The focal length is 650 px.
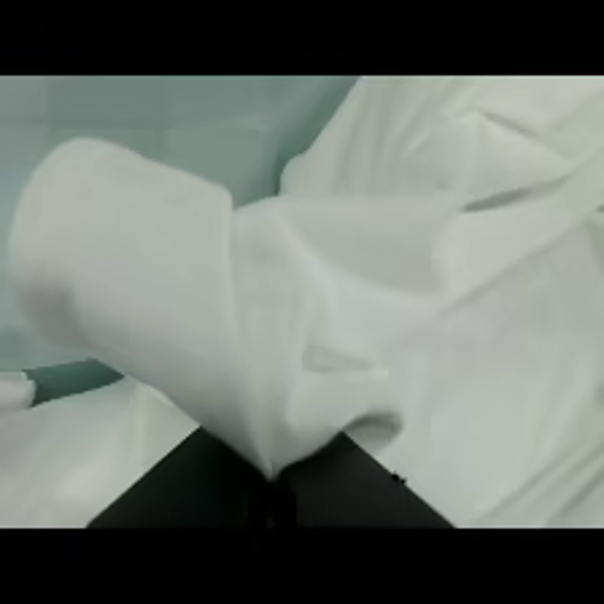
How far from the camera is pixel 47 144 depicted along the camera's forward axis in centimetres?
19.7

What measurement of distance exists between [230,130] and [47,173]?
69 mm

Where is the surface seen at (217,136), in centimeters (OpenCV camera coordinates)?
(-2.3, -6.3, 23.0)

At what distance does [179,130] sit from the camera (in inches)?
8.72

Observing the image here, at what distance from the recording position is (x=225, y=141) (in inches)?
9.17

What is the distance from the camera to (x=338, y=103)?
0.257m

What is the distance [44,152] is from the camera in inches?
7.77

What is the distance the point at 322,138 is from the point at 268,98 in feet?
0.089

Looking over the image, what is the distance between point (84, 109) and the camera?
201 millimetres

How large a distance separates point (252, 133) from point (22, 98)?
8.1 cm

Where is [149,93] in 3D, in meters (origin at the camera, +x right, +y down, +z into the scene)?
(-0.043, -0.072, 0.212)

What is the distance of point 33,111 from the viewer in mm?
193

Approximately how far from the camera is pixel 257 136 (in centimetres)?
24.0

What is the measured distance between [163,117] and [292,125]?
5.4 centimetres

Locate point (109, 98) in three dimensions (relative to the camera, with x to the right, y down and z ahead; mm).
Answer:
(-54, -68, 204)

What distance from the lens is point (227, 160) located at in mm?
236

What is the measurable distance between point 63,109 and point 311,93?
0.314 feet
